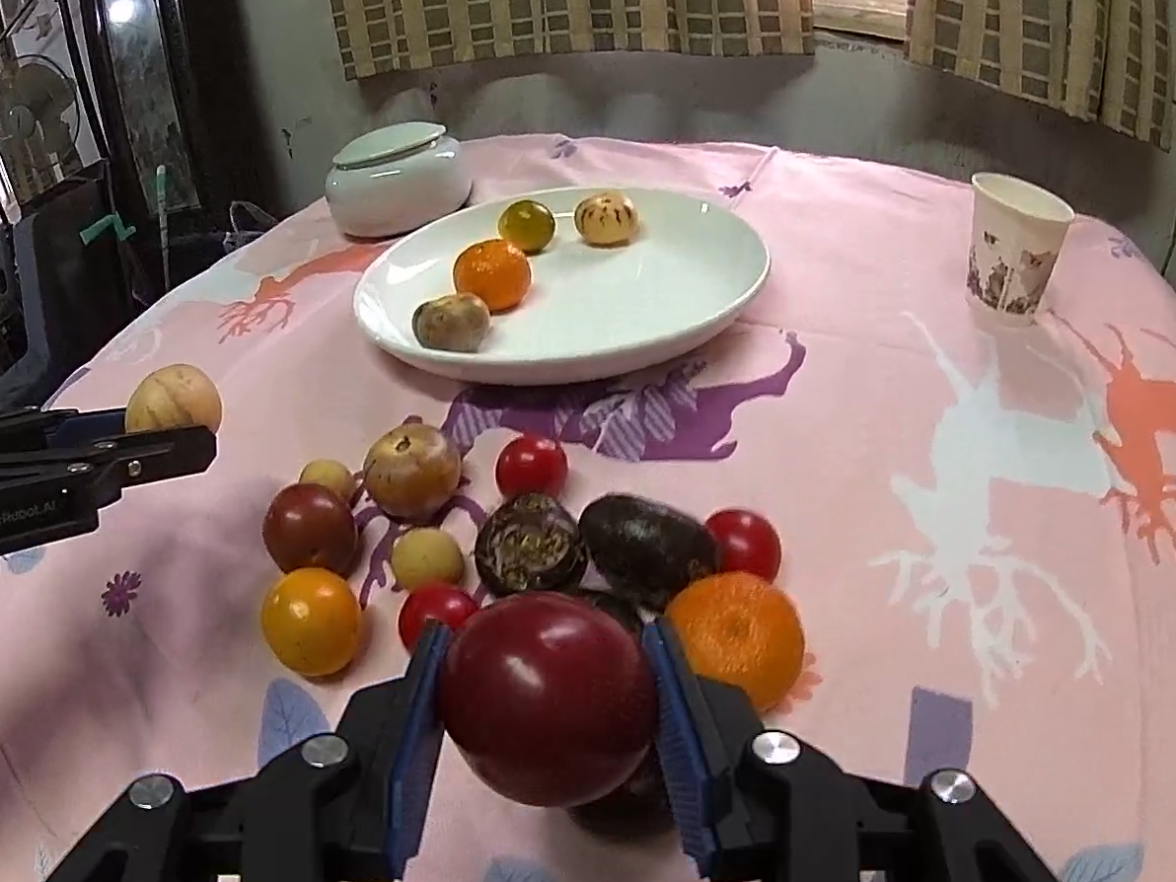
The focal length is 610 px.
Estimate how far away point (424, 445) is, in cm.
24.6
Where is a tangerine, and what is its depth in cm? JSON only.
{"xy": [738, 627], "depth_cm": 16.5}
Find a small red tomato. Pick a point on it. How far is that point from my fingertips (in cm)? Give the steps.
Where the fingertips would meet: pixel (557, 648), depth ~ 12.9 cm
Small red tomato: pixel (530, 463), depth ~ 23.6 cm
Forward = object depth - fingertip depth = 23.6 - 12.9 = 10.7 cm
Right of the fingertips ~ -1.0 cm
Down from the fingertips ~ -4.4 cm
Total distance = sqrt(forward**2 + right**2 + down**2) = sqrt(10.7**2 + (-1.0)**2 + (-4.4)**2) = 11.6 cm
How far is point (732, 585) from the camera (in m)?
0.175
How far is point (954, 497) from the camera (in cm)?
21.8
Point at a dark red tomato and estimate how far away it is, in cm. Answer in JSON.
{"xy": [437, 601], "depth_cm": 19.5}
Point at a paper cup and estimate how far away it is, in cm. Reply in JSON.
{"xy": [1017, 222], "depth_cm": 24.9}
